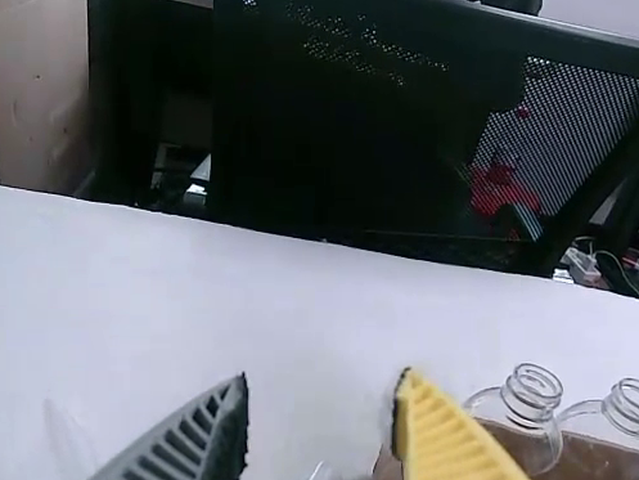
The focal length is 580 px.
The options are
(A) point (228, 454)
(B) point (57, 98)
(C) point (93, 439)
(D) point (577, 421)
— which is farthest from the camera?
(B) point (57, 98)

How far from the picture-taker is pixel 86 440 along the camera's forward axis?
0.932 feet

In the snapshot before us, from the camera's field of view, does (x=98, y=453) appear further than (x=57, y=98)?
No

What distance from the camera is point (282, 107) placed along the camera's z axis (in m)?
0.61

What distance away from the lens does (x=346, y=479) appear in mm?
296

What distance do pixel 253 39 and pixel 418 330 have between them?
0.32m

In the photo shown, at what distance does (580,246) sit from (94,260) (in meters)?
2.08

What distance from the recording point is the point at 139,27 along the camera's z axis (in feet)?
5.28

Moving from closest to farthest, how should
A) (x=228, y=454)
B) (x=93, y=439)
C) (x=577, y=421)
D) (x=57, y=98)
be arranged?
(x=228, y=454) → (x=577, y=421) → (x=93, y=439) → (x=57, y=98)

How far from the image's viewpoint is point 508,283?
0.50 m

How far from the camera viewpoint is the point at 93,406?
0.30 meters

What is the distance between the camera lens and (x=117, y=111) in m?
1.65

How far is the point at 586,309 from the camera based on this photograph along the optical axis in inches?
19.18

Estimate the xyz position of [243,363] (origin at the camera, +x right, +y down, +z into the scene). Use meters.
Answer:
(-0.047, 0.076, 0.354)

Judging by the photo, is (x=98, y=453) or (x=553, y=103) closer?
(x=98, y=453)

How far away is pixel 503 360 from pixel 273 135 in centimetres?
35.1

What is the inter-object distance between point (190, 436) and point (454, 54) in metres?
0.50

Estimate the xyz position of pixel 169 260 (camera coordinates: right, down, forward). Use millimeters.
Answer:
(-113, 15, 431)

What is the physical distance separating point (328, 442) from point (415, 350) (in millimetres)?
109

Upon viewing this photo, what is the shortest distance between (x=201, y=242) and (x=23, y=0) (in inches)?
33.70

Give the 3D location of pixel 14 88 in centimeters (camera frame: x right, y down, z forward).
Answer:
(-56.7, -28.2, 107.6)

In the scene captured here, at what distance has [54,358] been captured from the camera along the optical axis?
1.073 ft

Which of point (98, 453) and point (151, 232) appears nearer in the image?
point (98, 453)
